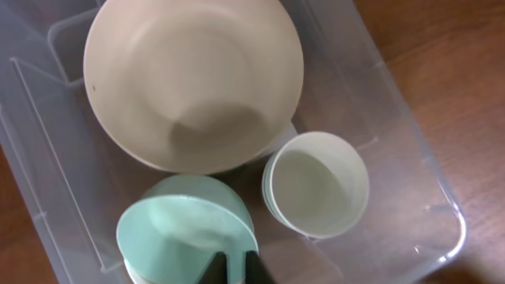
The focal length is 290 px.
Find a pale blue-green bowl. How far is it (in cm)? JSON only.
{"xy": [188, 222], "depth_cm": 28.2}
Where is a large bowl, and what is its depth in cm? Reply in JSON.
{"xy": [195, 64], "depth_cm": 32.3}
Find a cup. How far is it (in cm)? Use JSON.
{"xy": [315, 178], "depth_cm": 29.2}
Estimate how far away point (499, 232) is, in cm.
36.2
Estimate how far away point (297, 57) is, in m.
0.287
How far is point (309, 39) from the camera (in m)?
0.367
